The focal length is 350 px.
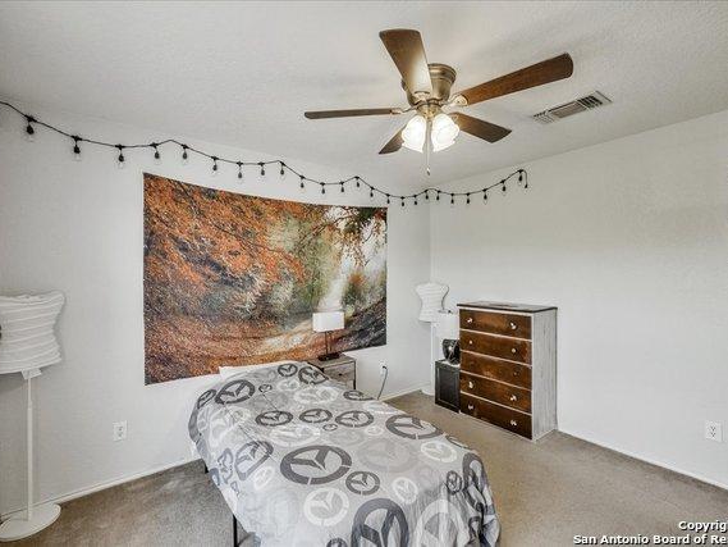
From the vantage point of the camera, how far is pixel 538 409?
3024 mm

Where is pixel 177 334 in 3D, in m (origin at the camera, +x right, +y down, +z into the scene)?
(-1.42, 0.47, 2.69)

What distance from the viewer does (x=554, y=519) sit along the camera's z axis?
207 cm

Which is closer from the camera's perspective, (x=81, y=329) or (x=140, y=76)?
(x=140, y=76)

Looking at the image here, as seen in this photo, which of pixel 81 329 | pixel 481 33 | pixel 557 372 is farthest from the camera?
pixel 557 372

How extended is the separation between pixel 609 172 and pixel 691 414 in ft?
6.25

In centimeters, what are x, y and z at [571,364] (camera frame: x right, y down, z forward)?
(187, 82, 312)

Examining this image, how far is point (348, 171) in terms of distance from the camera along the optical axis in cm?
369

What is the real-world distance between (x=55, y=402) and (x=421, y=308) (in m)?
3.43

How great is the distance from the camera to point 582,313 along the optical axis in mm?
3042

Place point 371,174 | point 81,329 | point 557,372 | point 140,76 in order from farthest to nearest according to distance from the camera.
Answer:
point 371,174, point 557,372, point 81,329, point 140,76

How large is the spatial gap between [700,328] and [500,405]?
5.18 feet

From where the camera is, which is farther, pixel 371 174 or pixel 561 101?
pixel 371 174

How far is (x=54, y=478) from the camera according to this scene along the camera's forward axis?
2.26 meters

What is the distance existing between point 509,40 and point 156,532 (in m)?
3.15

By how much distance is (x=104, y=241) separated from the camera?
2426 millimetres

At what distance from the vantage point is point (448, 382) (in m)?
3.70

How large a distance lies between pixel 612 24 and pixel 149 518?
11.5 feet

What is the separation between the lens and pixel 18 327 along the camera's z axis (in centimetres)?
196

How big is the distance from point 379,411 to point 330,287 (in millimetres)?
1541

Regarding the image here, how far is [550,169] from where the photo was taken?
323 cm

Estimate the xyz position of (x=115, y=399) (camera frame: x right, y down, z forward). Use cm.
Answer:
(-173, 87, 246)

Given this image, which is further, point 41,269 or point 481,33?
point 41,269
